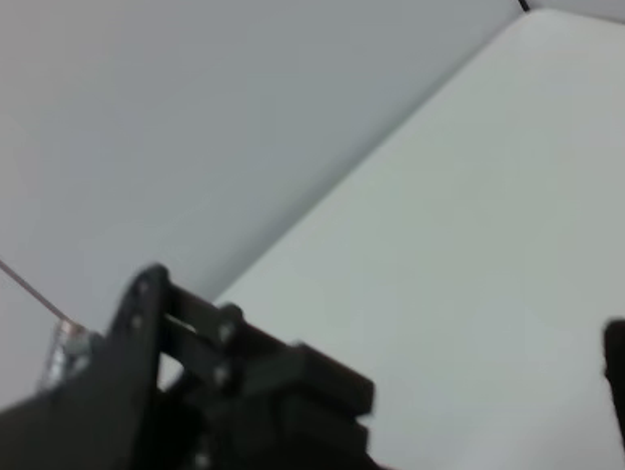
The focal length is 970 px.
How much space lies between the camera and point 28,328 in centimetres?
67.7

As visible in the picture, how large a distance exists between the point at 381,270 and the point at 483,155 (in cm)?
10.3

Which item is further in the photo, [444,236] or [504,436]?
[444,236]

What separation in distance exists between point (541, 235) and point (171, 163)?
0.264 metres

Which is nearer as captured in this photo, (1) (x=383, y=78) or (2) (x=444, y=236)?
(2) (x=444, y=236)

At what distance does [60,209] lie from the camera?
0.656 m

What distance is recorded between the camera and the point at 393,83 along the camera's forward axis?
0.720 metres

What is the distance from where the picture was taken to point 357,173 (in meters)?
0.706

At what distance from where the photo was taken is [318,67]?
0.693 meters

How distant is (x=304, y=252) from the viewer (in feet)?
2.213

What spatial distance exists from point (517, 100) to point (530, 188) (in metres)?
0.095

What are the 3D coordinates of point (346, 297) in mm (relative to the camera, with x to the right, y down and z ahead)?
(21, 40, 612)

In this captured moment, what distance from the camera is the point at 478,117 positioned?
66.7 cm

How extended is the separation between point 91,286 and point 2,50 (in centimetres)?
17.0

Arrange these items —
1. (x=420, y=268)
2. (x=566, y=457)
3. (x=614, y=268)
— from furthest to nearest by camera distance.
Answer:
(x=420, y=268), (x=614, y=268), (x=566, y=457)

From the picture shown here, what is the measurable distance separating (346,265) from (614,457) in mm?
251

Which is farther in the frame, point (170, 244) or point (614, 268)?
point (170, 244)

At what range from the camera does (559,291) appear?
0.510 m

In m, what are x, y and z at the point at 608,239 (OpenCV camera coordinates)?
(0.158, 0.003, 0.516)

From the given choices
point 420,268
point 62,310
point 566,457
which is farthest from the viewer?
point 62,310

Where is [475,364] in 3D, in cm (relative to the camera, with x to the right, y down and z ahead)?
(8.6, 6.8, 51.0)

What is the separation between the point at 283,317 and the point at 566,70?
249 millimetres

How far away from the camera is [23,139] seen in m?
0.631
